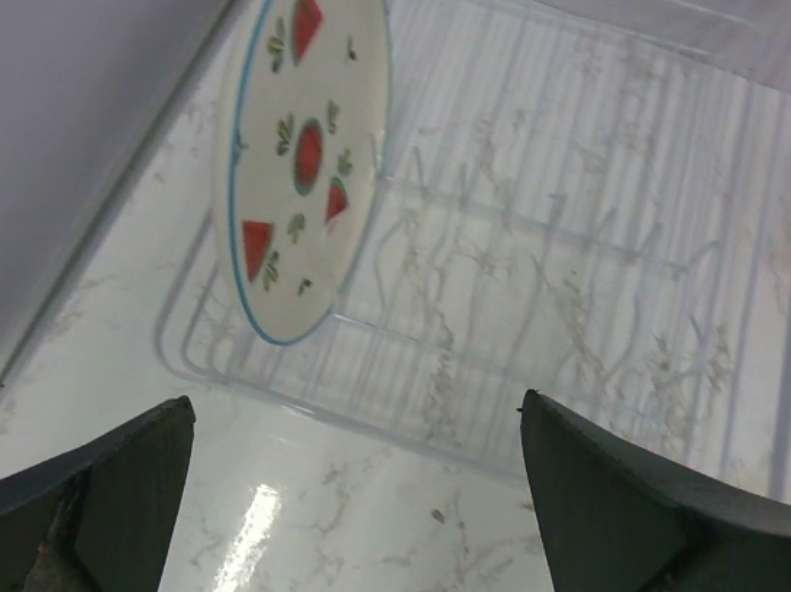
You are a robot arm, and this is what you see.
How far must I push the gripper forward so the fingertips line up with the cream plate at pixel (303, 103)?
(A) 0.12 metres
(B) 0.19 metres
(B)
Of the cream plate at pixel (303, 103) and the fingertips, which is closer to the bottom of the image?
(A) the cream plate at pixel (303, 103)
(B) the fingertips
(B)
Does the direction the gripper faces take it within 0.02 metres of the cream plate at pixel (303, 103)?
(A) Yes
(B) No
(B)
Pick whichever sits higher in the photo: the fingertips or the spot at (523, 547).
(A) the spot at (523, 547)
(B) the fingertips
(B)
